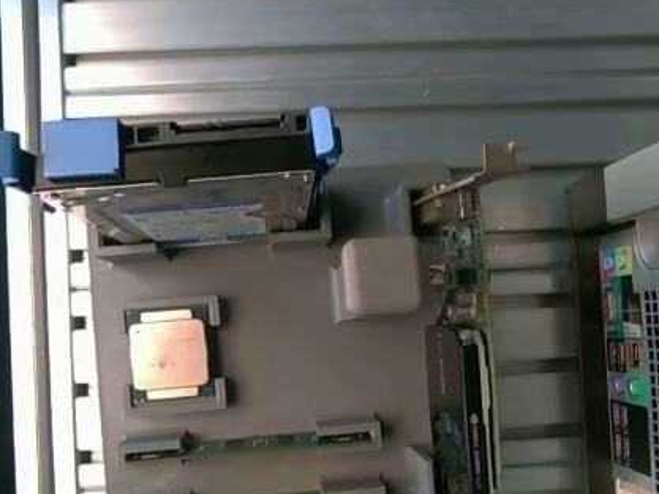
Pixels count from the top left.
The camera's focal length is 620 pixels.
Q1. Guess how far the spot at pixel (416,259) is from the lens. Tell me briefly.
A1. The depth is 23.2 centimetres.

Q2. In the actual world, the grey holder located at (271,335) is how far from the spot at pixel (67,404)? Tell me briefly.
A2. Estimated: 12.8 centimetres.

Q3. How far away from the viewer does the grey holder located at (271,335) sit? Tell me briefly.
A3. 35.9 centimetres, roughly.

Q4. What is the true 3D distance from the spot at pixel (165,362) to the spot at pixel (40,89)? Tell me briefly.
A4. Straight line: 18.5 centimetres.

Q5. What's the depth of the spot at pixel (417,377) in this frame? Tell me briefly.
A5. 36.0 centimetres.

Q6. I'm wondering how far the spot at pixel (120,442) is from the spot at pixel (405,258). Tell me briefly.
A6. roughly 21.8 centimetres

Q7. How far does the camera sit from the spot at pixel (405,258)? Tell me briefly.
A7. It's about 23.2 centimetres away.

